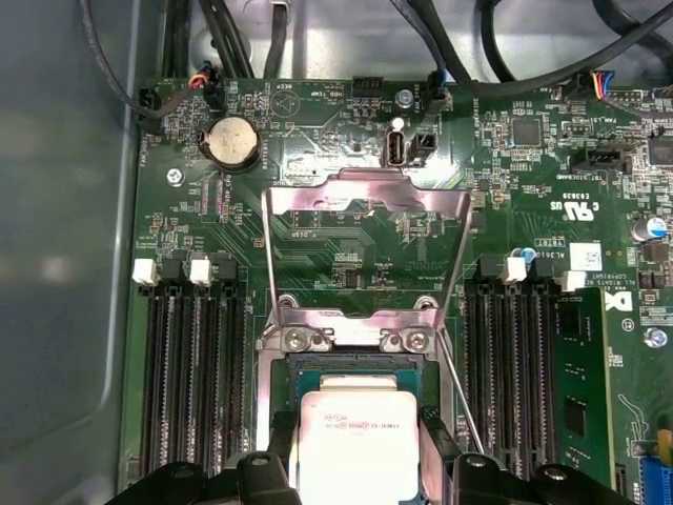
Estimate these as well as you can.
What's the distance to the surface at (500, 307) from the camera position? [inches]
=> 6.4
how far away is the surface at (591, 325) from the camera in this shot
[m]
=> 0.139
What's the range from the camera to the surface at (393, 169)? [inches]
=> 6.6
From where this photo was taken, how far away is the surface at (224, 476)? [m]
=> 0.102
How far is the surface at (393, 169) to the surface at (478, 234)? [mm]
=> 44
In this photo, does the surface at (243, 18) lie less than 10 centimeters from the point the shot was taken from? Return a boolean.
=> False
